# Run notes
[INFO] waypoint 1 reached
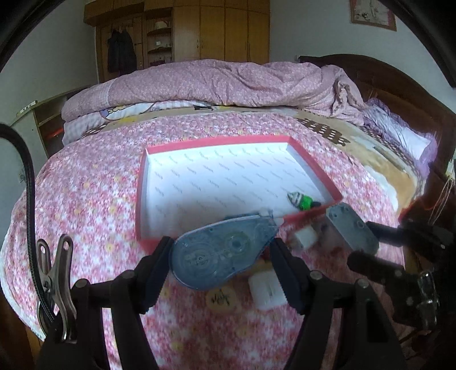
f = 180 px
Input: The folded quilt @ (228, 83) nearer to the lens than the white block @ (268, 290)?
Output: No.
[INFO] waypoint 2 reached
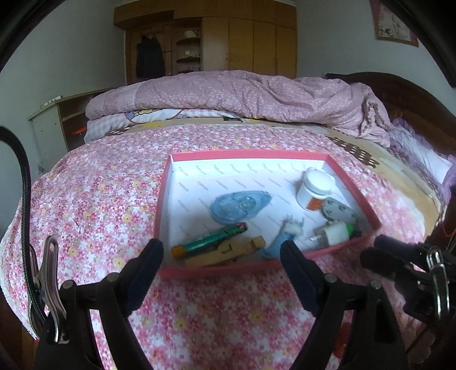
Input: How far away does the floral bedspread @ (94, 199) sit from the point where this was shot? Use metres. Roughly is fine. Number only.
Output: 0.22
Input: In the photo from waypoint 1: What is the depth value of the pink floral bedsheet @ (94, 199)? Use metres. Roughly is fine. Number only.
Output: 0.23
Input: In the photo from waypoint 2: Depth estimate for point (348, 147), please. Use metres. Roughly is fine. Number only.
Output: 0.50
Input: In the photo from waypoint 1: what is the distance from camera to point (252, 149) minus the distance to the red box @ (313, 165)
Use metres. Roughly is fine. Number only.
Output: 0.05
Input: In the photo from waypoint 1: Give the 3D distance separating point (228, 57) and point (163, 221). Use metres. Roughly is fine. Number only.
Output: 3.09
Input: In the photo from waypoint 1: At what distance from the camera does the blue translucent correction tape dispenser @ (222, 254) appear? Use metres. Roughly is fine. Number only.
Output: 0.10
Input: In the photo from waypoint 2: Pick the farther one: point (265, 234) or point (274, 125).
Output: point (274, 125)
